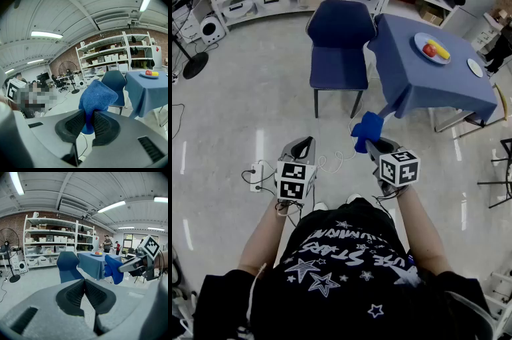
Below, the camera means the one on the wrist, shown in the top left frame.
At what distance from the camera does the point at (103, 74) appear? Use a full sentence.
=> In this image, the depth of the point at (103, 74) is roughly 177.7 centimeters.
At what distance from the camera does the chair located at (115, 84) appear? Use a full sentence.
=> In this image, the depth of the chair located at (115, 84) is roughly 80.3 centimeters.
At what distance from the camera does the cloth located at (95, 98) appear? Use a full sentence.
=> In this image, the depth of the cloth located at (95, 98) is roughly 10.3 centimeters.
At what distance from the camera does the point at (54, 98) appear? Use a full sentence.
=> In this image, the depth of the point at (54, 98) is roughly 224.1 centimeters.
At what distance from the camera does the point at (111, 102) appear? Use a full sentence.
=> In this image, the depth of the point at (111, 102) is roughly 10.6 centimeters.
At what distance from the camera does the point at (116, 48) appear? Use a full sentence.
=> In this image, the depth of the point at (116, 48) is roughly 123.2 centimeters.
